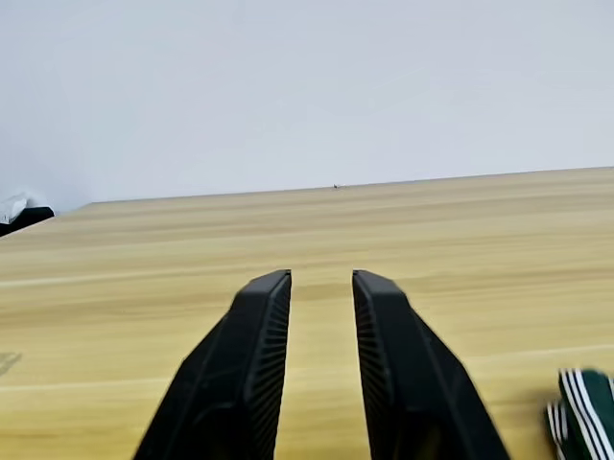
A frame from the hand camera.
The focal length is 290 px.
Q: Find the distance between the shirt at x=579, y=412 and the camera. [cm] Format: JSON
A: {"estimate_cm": 15.3}
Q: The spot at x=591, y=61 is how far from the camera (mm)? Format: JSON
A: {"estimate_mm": 579}
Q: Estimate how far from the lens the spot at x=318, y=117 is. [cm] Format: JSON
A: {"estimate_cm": 61.0}
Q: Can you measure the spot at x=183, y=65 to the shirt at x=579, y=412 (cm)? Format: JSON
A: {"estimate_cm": 71.1}
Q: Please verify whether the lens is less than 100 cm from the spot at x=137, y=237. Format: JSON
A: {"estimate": true}
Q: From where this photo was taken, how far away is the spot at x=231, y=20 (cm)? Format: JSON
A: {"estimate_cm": 52.9}
